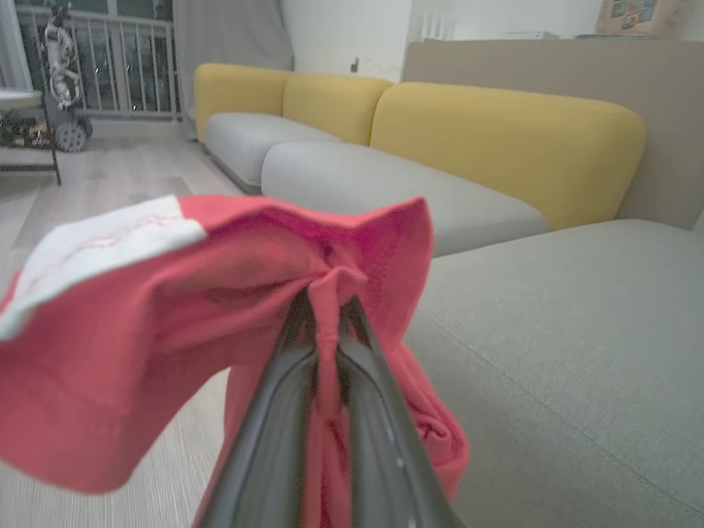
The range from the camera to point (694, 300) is 63 cm.
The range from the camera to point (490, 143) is 133 cm.
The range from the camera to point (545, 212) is 119 cm.
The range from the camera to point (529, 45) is 142 cm.
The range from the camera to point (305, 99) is 243 cm.
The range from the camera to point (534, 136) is 119 cm.
